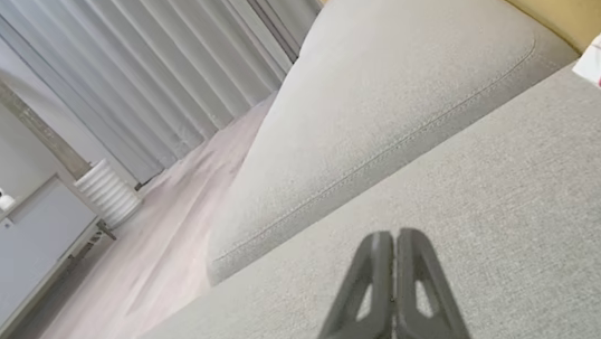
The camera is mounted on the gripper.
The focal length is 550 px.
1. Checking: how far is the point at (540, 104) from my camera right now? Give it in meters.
0.38 meters.
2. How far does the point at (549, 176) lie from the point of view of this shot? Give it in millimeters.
288 millimeters.
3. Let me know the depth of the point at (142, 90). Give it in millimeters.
4211 millimeters.
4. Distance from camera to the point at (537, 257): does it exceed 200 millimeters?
Yes.
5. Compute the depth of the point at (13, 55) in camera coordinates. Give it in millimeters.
4166 millimeters.
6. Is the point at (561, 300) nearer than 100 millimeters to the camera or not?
No.
